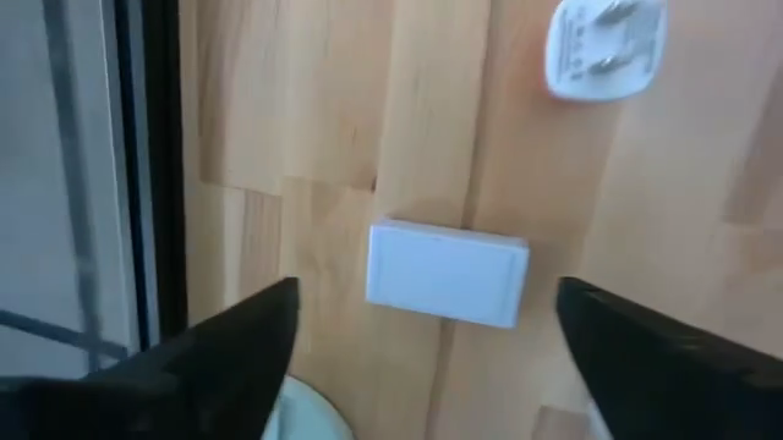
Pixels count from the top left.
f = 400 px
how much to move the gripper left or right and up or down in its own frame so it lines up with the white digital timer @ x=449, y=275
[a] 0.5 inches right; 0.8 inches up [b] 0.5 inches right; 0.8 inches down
[b] 0.5 inches right; 0.8 inches down
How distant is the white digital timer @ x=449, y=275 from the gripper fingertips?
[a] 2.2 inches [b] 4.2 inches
[a] 2.2 inches
